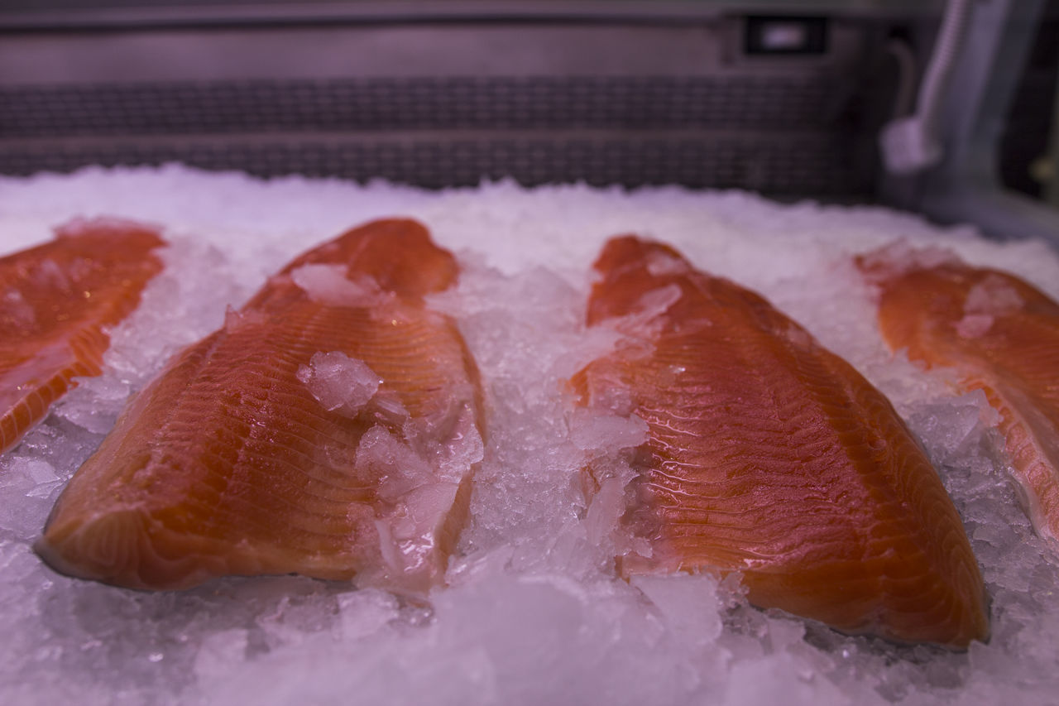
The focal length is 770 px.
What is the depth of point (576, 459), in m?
0.320
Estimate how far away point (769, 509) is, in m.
0.285
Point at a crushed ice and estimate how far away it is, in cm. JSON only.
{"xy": [339, 381], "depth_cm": 32.3}
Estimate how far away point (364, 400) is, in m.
0.323
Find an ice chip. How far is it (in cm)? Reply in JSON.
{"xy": [337, 286], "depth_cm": 39.6}
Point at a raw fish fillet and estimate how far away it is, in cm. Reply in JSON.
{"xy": [294, 436], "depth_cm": 29.7}
